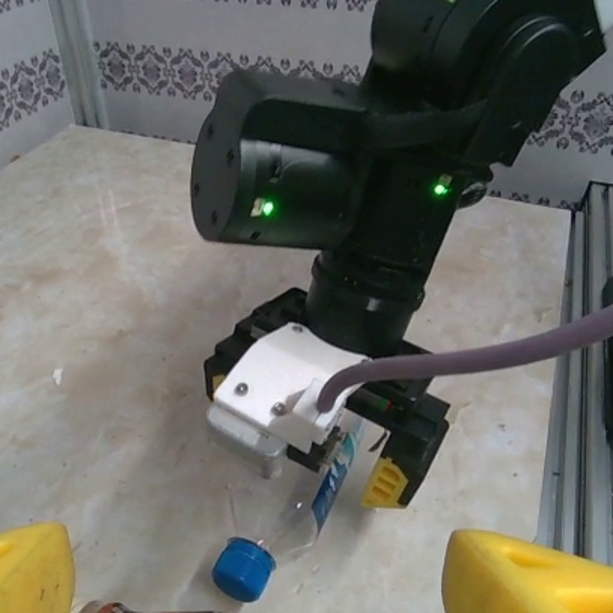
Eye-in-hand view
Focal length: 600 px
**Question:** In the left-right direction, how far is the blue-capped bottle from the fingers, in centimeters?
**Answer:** Right 1.6 centimetres

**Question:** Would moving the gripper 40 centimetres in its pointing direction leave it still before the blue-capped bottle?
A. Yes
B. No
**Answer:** B

